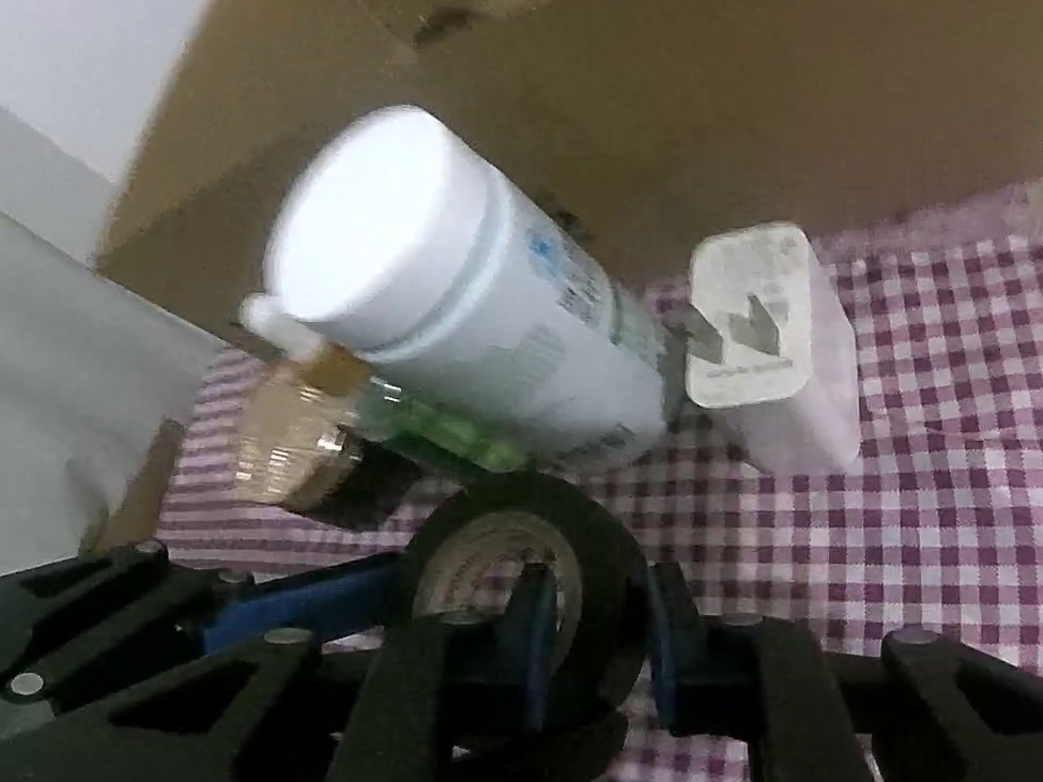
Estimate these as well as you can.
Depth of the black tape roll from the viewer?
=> 15 cm from the camera.
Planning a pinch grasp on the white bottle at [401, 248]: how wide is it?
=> Looks like 5 cm.
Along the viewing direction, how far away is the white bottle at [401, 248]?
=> The camera is 14 cm from the white bottle at [401, 248].
